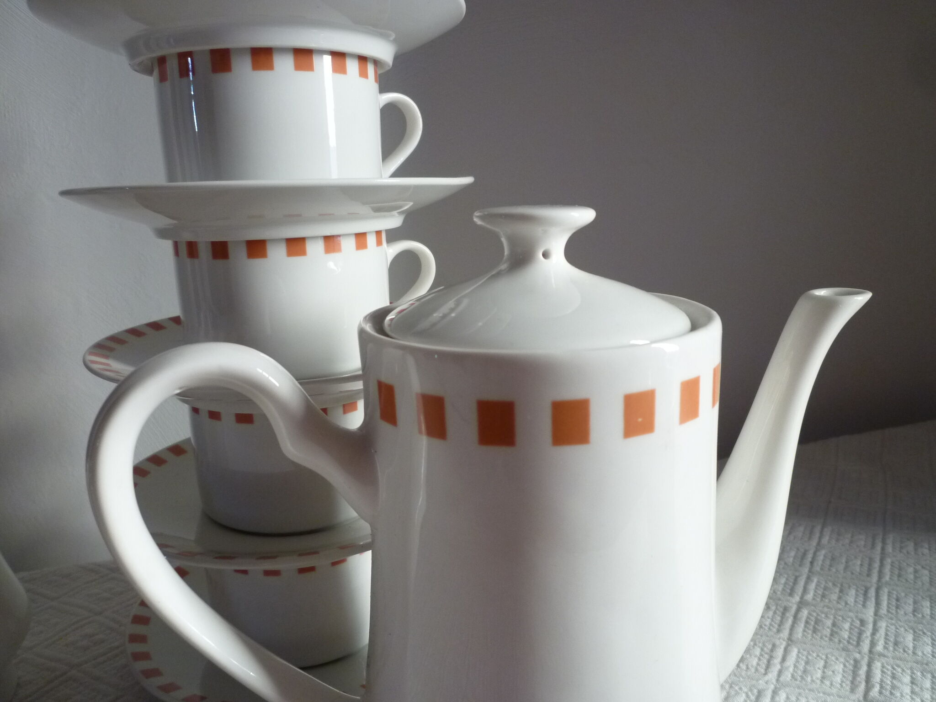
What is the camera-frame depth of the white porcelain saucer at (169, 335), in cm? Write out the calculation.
Edge pixels: (102, 338), (355, 390)
True size across the view: about 10.8 cm
Size in the image = sqrt((355 - 102)^2 + (390 - 338)^2) = 258 px
Focal length: about 680 px
Distance from the camera = focal length * true size / size in the image = 680 * 10.8 / 258 = 28.5 cm
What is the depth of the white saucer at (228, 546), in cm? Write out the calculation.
Edge pixels: (138, 461), (349, 557)
True size across the view: about 10.0 cm
Size in the image = sqrt((349 - 138)^2 + (557 - 461)^2) = 232 px
Distance from the camera = focal length * true size / size in the image = 680 * 10.0 / 232 = 29.3 cm
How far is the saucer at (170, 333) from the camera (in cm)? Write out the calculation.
Edge pixels: (104, 337), (359, 390)
True size across the view: about 10.9 cm
Size in the image = sqrt((359 - 104)^2 + (390 - 337)^2) = 260 px
Distance from the camera = focal length * true size / size in the image = 680 * 10.9 / 260 = 28.5 cm
